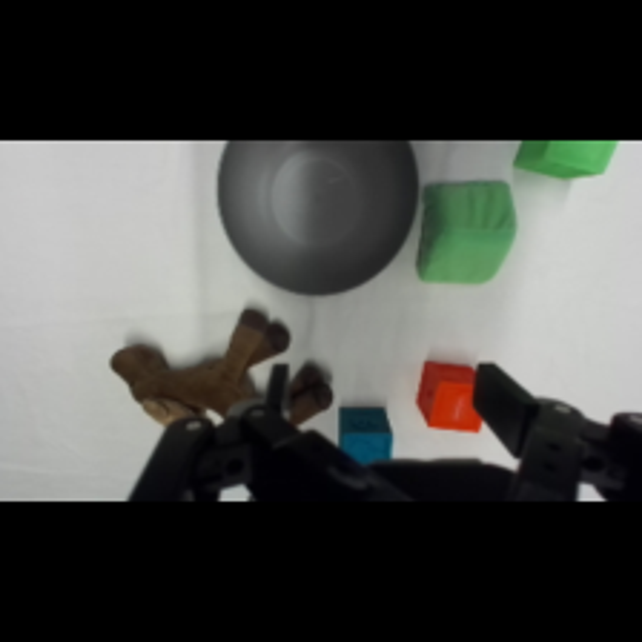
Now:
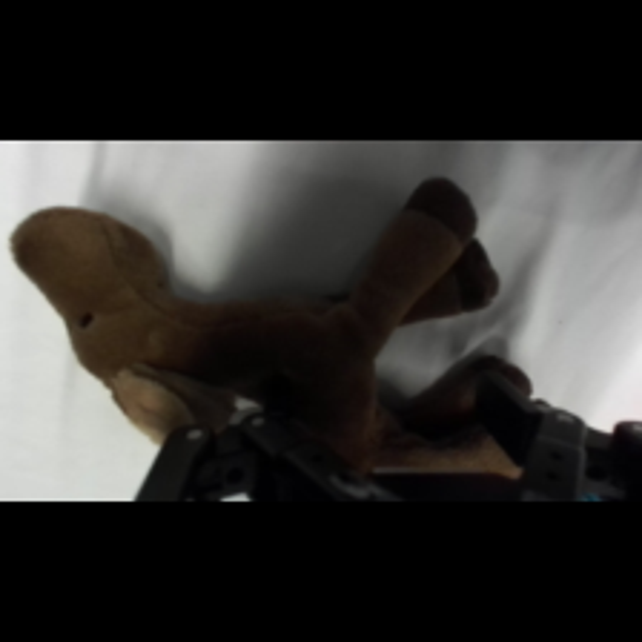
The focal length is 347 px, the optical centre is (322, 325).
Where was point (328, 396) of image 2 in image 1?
[226, 397]
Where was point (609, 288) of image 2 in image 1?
[351, 328]
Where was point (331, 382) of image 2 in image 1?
[226, 392]
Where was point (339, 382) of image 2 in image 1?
[229, 392]
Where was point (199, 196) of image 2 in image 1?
[177, 333]
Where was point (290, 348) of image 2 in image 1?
[211, 383]
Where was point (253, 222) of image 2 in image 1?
[199, 337]
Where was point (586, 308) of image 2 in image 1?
[345, 338]
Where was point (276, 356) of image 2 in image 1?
[207, 387]
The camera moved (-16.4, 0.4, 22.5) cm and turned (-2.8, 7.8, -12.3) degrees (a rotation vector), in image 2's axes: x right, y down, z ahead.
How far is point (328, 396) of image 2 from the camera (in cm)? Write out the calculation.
In image 1: (226, 397)
Lens distortion: small
Corrected for the turn = (226, 397) rotated by (2.8, -7.8, 12.3) degrees = (162, 355)
Shift in x = 162 - 328 = -166 px
Pixels from centre = 162 - 322 = -160 px
Depth = (focal length * move right - pixels from centre * move ahead) / shift = (347 * (-16.4) - (-160) * 22.5) / (-166) = (-5690.8 - (-3600)) / (-166) = -2090.8 / (-166) = 12.6 cm
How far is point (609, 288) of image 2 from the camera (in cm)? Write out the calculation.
In image 1: (351, 328)
Lens distortion: small
Corrected for the turn = (351, 328) rotated by (2.8, -7.8, 12.3) degrees = (305, 312)
Shift in x = 305 - 609 = -304 px
Pixels from centre = 305 - 322 = -17 px
Depth = (focal length * move right - pixels from centre * move ahead) / shift = (347 * (-16.4) - (-17) * 22.5) / (-304) = (-5690.8 - (-382.5)) / (-304) = -5308.3 / (-304) = 17.5 cm
